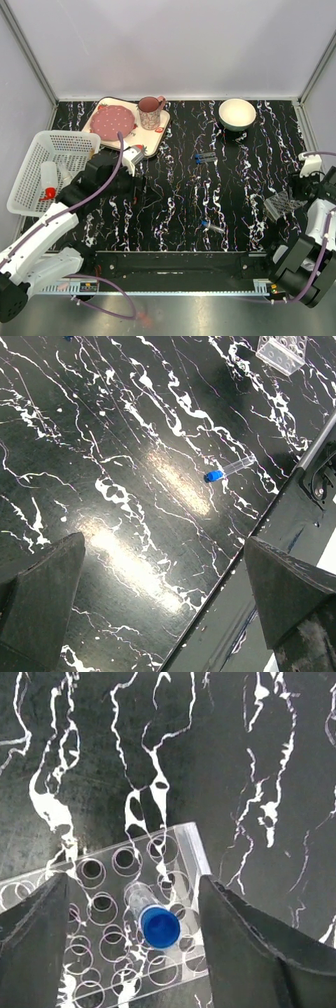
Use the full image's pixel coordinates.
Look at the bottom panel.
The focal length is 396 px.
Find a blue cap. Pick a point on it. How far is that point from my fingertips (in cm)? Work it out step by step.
Where the fingertips would meet: pixel (132, 883), depth ≈ 14.9 cm
Blue cap: pixel (159, 927), depth ≈ 14.1 cm
Ahead = object depth - fingertip depth = 14.1 - 14.9 = -0.8 cm
Right of the fingertips ≈ 1.0 cm
Down from the fingertips ≈ 1.5 cm
Straight-line distance = √(ahead² + right² + down²) = √((-0.8)² + 1.0² + 1.5²) = 2.0 cm
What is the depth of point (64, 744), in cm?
22.5
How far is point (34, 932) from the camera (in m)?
0.098
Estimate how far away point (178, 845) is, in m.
0.229
